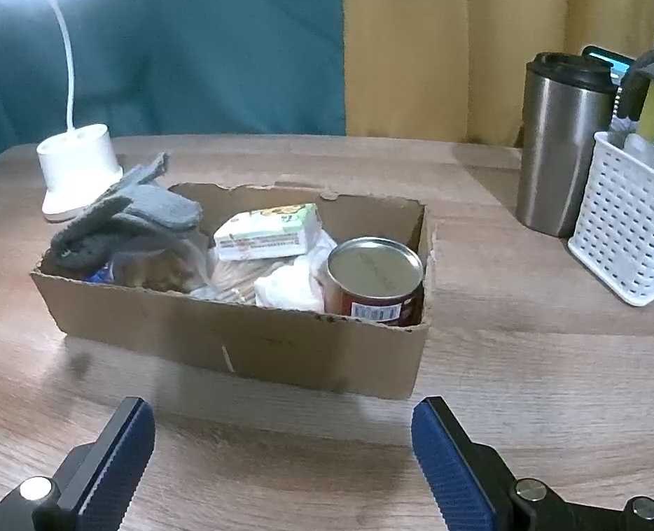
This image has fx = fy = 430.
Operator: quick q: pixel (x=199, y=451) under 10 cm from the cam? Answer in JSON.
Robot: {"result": false}
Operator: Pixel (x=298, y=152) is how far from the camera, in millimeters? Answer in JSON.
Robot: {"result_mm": 533}
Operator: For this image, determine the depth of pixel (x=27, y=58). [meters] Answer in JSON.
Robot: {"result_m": 0.499}
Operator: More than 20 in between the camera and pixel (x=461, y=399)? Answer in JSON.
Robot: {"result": false}
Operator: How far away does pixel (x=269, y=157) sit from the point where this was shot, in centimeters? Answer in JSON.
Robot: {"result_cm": 52.3}
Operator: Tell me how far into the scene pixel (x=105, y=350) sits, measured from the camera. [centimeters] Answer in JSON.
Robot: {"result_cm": 27.5}
